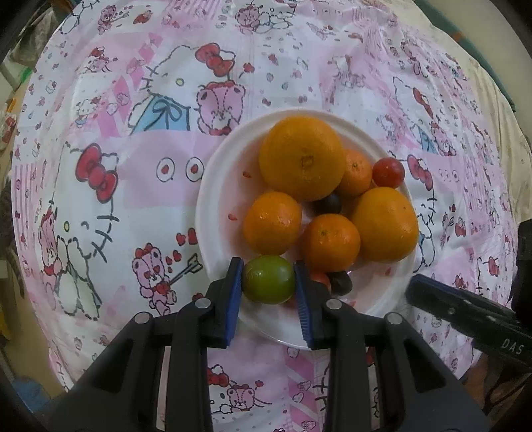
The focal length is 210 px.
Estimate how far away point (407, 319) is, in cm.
15.8
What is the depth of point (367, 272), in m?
0.163
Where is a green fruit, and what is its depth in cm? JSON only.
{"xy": [268, 275], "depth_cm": 11.0}
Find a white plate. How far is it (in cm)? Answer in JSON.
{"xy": [231, 182], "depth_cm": 14.4}
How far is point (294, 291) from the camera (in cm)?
11.3
